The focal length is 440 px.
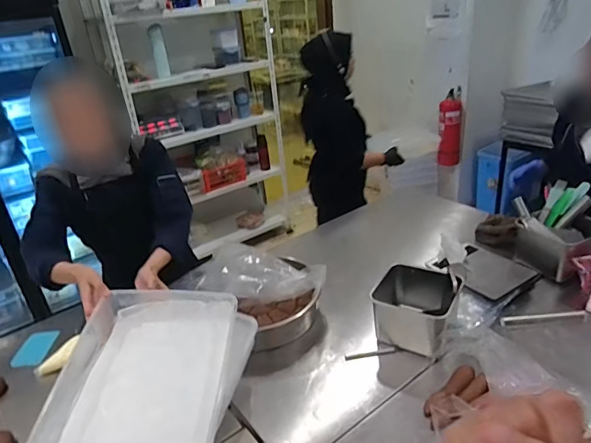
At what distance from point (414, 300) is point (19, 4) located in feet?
6.489

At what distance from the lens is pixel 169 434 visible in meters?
0.749

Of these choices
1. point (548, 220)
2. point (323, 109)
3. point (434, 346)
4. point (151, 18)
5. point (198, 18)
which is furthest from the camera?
point (198, 18)

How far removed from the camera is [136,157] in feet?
4.058

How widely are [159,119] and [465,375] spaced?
216.7 centimetres

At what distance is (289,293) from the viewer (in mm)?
1096

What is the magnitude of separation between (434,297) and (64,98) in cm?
105.5

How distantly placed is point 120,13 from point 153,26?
178 mm

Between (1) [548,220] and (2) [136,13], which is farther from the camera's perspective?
(2) [136,13]

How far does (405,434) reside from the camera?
79.0cm

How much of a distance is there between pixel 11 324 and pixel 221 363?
6.673ft

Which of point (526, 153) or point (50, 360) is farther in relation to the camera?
point (526, 153)

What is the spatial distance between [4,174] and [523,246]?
2.205 metres

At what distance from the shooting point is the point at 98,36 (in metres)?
2.401

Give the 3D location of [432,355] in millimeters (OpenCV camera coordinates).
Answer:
(294, 289, 950)

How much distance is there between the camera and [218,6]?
2560 mm

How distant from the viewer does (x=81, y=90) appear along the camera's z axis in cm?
113.9

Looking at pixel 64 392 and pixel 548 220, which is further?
pixel 548 220

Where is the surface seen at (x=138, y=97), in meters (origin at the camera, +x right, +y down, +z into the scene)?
(-0.888, -0.703, 2.510)

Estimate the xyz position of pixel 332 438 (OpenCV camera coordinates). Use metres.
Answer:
(0.070, 0.409, 0.831)

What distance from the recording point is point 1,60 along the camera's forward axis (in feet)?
6.419

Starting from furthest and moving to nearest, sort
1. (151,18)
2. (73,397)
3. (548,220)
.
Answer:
(151,18) → (548,220) → (73,397)

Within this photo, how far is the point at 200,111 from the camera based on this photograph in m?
2.653
